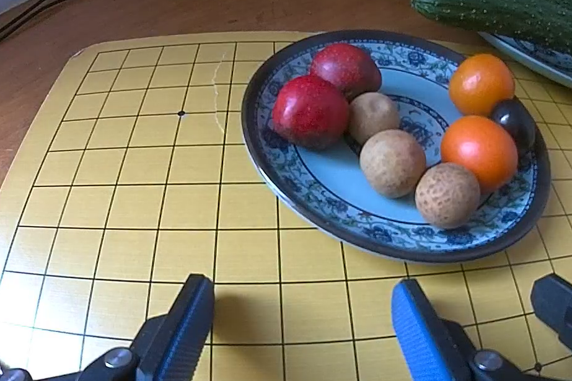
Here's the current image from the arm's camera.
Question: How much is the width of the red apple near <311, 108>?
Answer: Around 3.0cm

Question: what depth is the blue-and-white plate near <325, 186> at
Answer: Around 15.0cm

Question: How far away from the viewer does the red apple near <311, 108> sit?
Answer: Around 14.3cm

